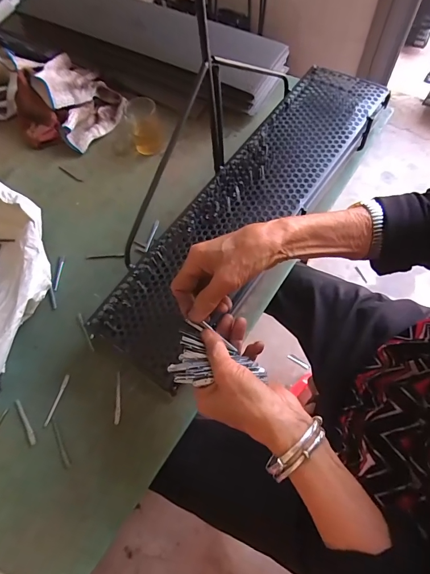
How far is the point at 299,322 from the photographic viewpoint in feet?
1.88

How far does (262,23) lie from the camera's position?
1.35 metres

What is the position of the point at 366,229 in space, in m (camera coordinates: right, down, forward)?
(0.161, -0.061, 0.366)

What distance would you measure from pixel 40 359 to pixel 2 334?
71 millimetres

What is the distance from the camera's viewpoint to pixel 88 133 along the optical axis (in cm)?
67.0

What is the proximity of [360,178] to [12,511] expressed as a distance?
4.636 ft

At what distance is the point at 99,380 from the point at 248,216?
1.000 ft

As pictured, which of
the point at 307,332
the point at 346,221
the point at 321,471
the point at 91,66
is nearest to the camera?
the point at 321,471

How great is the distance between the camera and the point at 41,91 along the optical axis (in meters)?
0.66

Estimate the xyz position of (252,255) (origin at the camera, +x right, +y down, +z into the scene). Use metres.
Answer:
(0.037, -0.031, 0.333)

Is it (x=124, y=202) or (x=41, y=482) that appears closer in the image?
(x=41, y=482)

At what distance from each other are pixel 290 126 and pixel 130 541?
1020mm

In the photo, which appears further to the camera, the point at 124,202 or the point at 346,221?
the point at 124,202

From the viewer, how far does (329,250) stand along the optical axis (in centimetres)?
36.8

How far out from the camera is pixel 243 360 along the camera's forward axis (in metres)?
0.36

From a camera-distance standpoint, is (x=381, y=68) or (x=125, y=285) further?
(x=381, y=68)

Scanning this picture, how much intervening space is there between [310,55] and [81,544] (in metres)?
1.63

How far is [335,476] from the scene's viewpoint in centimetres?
28.0

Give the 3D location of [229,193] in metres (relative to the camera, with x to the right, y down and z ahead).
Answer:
(0.021, -0.134, 0.491)

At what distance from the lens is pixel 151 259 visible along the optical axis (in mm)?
459

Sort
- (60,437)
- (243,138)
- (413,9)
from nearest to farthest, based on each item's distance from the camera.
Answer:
1. (60,437)
2. (243,138)
3. (413,9)

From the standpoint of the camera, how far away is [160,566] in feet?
2.81

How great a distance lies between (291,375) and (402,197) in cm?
75.4
